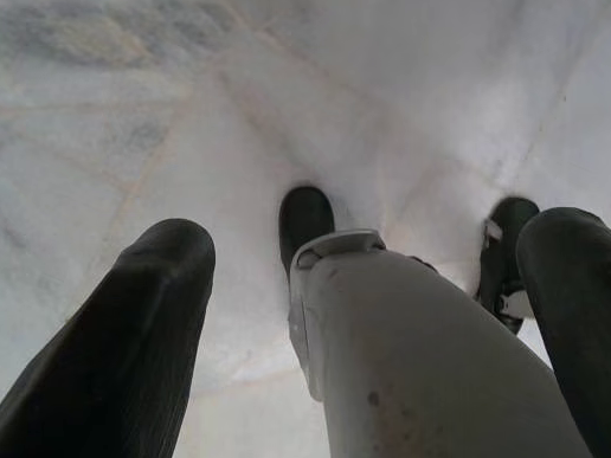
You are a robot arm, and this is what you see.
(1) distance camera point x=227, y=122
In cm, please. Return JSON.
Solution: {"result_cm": 53.9}
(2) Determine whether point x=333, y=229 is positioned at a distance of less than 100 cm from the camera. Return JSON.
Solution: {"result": true}
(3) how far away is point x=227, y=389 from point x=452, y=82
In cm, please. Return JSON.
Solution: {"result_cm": 45.0}
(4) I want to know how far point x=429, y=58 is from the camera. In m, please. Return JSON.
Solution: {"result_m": 0.537}
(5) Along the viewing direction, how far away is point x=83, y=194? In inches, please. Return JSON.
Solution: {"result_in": 21.5}
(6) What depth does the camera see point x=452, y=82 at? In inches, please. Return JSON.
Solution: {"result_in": 21.4}
